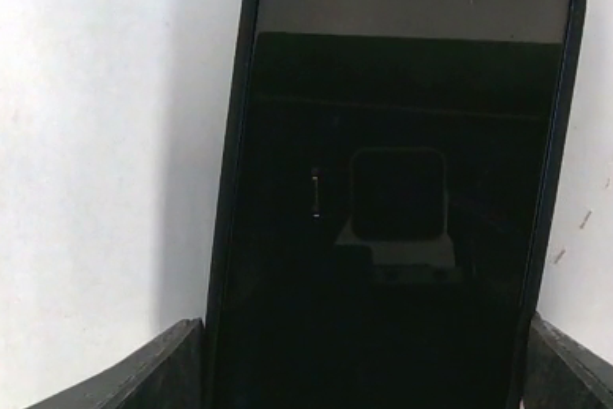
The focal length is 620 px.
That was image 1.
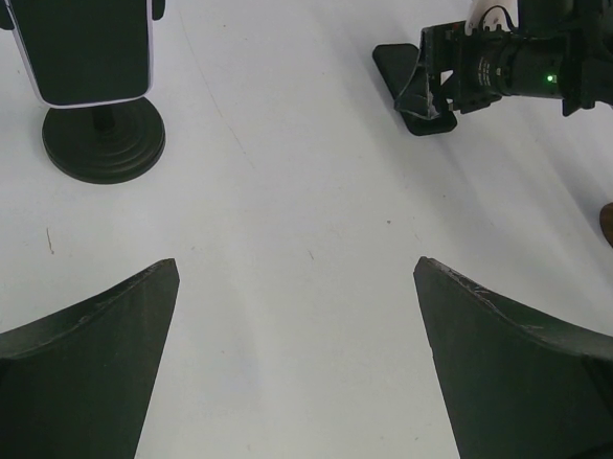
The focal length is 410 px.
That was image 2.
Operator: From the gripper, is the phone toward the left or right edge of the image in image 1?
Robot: Right
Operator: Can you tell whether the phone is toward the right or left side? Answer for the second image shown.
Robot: Left
